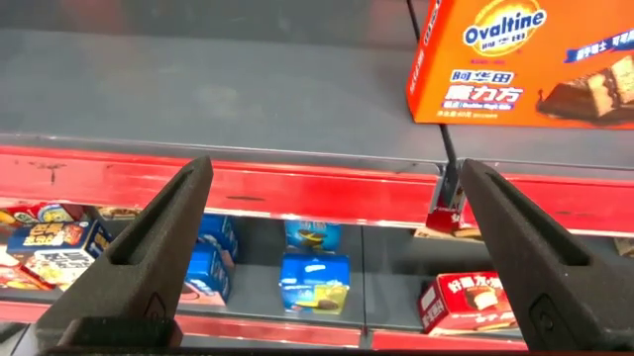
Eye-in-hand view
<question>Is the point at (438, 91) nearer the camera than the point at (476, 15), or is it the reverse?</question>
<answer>Of the point at (438, 91) and the point at (476, 15), nearest the camera position is the point at (476, 15).</answer>
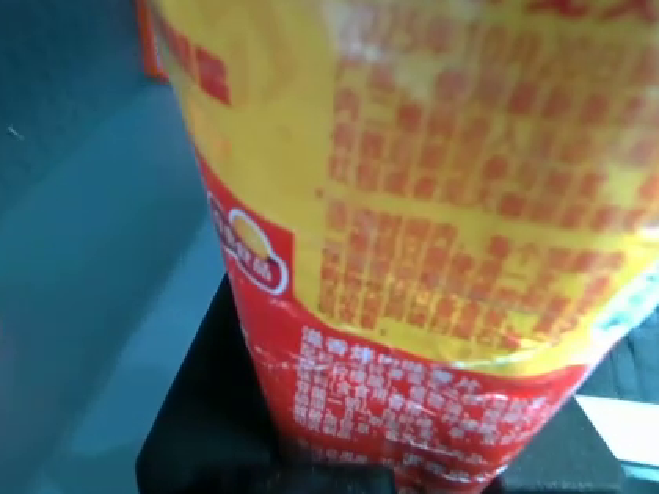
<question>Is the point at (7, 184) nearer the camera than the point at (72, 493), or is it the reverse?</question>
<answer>Of the point at (7, 184) and the point at (72, 493), nearest the camera position is the point at (72, 493).</answer>
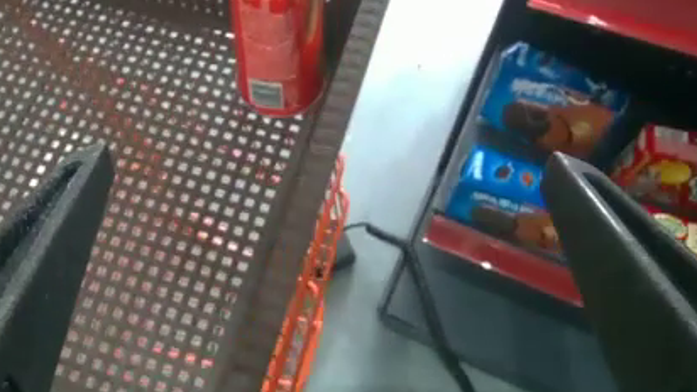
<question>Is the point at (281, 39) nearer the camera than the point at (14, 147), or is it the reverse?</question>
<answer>Of the point at (281, 39) and the point at (14, 147), nearest the camera position is the point at (281, 39).</answer>
